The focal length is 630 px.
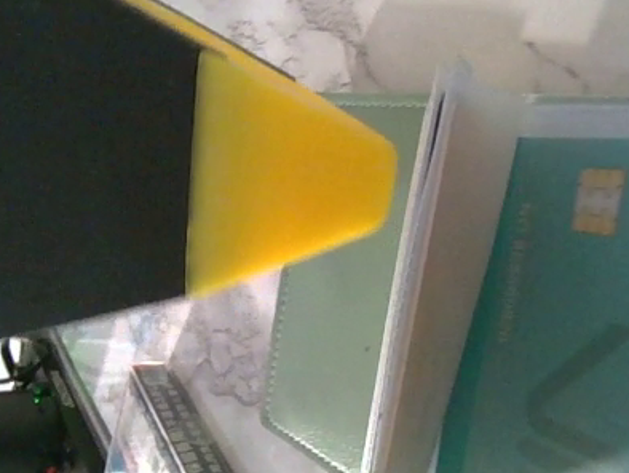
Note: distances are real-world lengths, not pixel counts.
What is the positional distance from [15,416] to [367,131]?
36.1cm

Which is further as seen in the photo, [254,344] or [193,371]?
[193,371]

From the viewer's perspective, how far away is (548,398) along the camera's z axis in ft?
0.35

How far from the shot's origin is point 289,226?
9.8 cm

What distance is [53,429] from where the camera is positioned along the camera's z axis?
1.291ft

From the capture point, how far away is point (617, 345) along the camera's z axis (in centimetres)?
9.8

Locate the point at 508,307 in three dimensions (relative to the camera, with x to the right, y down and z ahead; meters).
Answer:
(0.036, 0.013, 0.114)

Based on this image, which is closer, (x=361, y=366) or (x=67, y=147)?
(x=67, y=147)

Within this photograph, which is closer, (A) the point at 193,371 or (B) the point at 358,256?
(B) the point at 358,256

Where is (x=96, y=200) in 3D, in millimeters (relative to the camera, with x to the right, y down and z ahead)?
(-31, -5, 93)

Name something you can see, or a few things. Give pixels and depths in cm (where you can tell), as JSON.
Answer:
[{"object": "teal card", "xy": [601, 337], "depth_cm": 10.0}, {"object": "thin clear leaf", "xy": [409, 304]}]

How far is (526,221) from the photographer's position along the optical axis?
114mm

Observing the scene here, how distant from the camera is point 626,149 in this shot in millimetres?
101

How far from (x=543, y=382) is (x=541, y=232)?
0.03 meters

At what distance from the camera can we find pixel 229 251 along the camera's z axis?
94 millimetres

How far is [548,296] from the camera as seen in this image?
0.357 ft

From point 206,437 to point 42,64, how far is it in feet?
0.60
